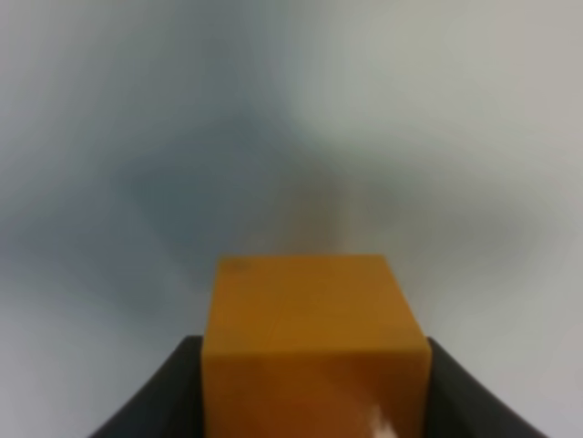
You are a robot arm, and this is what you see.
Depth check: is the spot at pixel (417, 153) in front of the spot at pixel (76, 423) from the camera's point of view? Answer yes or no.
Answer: yes
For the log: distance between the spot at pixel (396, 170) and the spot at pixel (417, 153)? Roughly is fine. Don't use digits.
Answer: eight millimetres
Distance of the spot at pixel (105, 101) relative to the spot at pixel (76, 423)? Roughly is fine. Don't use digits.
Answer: one hundred ten millimetres
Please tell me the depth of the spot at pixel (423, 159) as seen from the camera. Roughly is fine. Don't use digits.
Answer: one hundred sixty-four millimetres
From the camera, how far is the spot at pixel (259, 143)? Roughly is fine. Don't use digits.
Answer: one hundred fifty-nine millimetres
